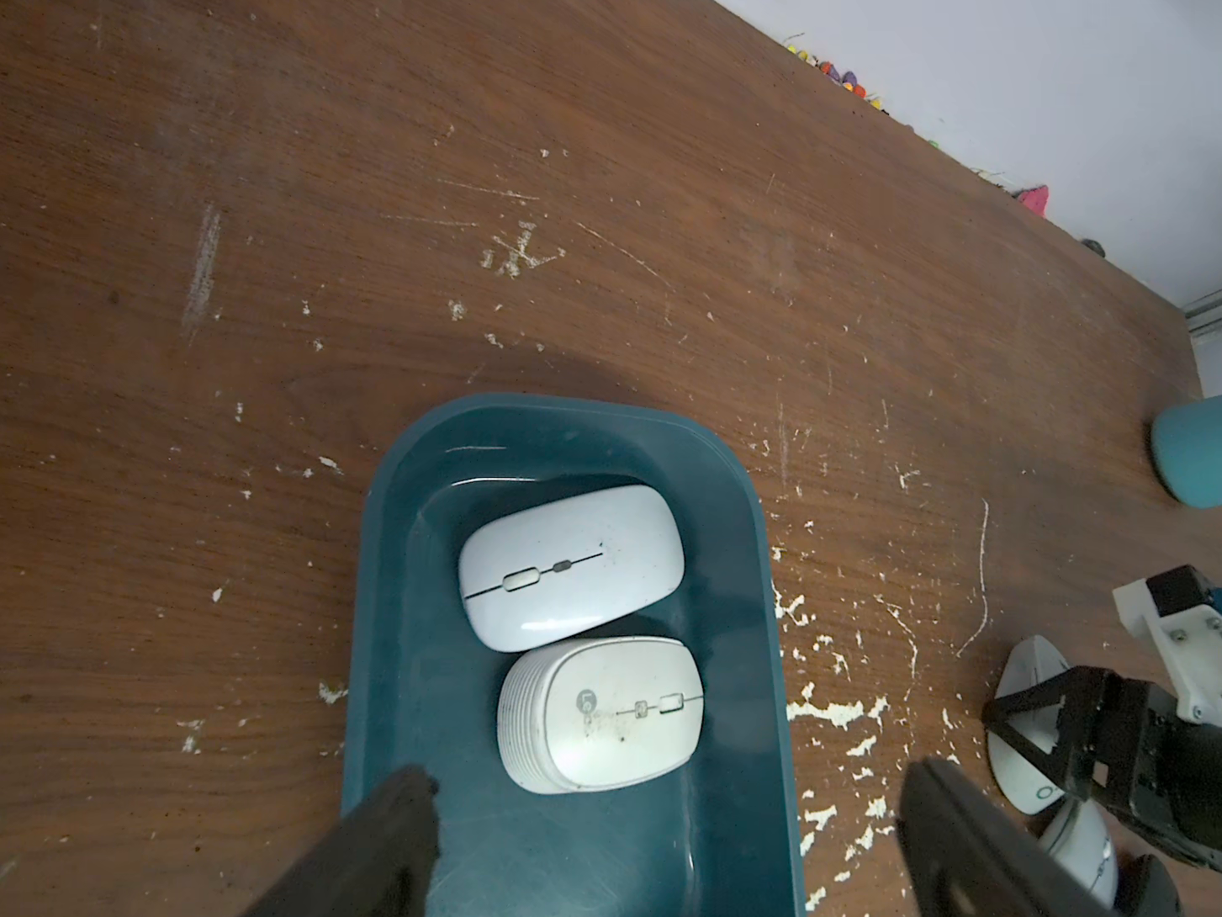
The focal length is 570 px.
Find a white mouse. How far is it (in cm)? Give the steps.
Location: (560, 567)
Opposite edges: (463, 600), (678, 532)
Size in the image = sqrt((678 - 463)**2 + (600 - 532)**2) = 225 px
Actual size ~ 10.5 cm
Distance = focal length * actual size / size in the image = 570 * 10.5 / 225 = 26.6 cm
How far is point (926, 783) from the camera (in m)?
0.089
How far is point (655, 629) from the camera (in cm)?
28.7
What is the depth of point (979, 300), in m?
0.498
